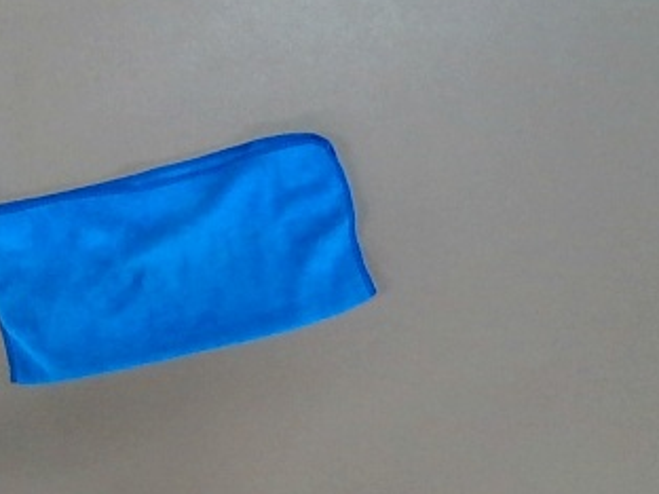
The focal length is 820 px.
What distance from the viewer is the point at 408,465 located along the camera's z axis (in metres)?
0.69

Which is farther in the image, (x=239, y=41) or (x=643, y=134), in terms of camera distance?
(x=643, y=134)

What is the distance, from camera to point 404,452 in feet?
2.24

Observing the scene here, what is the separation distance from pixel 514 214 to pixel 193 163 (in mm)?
252

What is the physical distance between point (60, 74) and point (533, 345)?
16.86 inches

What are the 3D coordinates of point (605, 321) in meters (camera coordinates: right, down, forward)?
(0.217, 0.059, 0.677)

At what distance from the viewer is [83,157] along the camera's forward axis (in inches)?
24.26

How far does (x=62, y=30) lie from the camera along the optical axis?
1.960 ft

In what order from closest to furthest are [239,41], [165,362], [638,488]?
[239,41], [165,362], [638,488]

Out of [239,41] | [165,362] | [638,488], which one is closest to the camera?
[239,41]

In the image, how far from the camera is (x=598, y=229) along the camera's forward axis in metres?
0.66

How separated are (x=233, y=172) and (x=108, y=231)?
4.27 inches

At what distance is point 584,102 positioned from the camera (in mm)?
644

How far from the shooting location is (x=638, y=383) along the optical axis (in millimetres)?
690

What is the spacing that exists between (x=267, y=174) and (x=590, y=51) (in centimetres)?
26.1

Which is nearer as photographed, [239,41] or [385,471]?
[239,41]

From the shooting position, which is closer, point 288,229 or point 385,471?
point 288,229

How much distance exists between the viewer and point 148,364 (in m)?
0.65

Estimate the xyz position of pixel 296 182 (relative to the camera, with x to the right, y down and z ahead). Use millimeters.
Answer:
(-27, -50, 631)

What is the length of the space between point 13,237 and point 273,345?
22.3 centimetres

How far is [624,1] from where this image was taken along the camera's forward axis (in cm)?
63.3

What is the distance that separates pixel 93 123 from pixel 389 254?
251 mm

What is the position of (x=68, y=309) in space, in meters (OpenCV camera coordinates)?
(-0.209, 0.050, 0.636)
